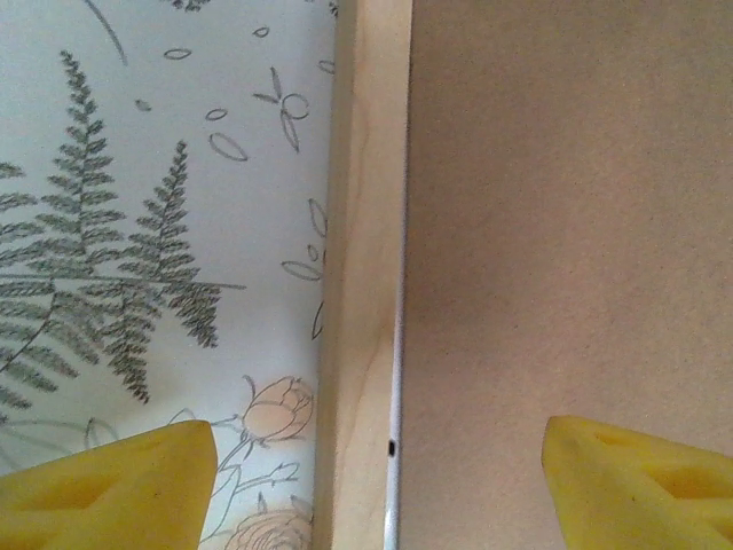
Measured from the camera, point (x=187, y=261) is one hundred seven millimetres away.
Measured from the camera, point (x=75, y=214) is ninety-seven millimetres away.
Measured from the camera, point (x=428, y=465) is one hundred twenty-eight millimetres away.
